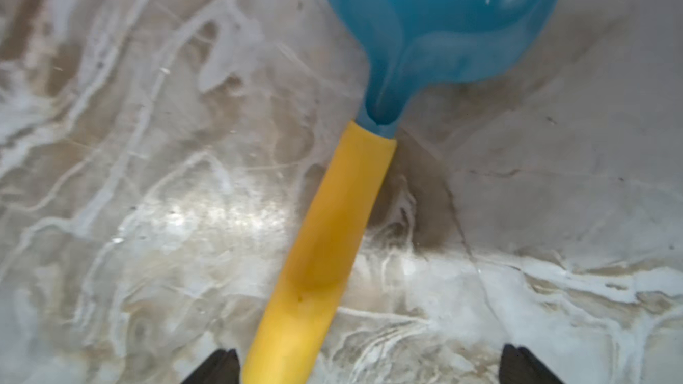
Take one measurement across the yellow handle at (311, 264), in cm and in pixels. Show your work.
True size ≈ 2.1 cm
Edges: (287, 255), (348, 278)
Apparent size = √((348 - 287)² + (278 - 255)²) = 65 px
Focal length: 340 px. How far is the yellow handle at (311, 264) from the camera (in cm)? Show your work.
Distance from the camera = focal length · true size / apparent size = 340 · 2.1 / 65 = 11.0 cm
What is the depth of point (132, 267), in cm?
13.5
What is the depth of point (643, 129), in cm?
11.8
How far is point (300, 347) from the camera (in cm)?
11.4
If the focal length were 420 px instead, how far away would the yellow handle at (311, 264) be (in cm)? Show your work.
Distance from the camera = focal length · true size / apparent size = 420 · 2.1 / 65 = 13.6 cm
